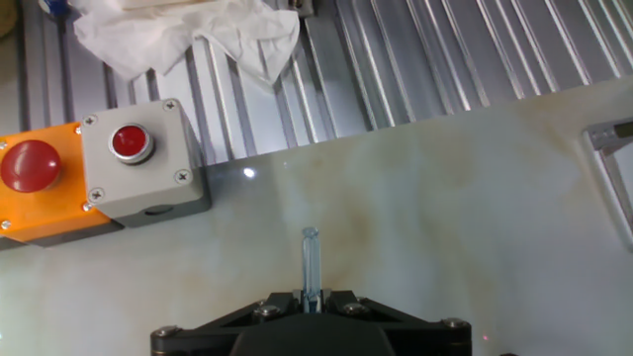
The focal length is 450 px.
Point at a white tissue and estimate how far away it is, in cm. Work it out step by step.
Location: (139, 39)
Edges: (80, 41), (296, 41)
Size in the image = 296 - 80 = 216 px
Actual size ≈ 21.4 cm
Distance from the camera = focal length × actual size / size in the image = 450 × 21.4 / 216 = 44.6 cm
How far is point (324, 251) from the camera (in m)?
0.400
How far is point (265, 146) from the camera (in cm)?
43.0
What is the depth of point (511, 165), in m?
0.438
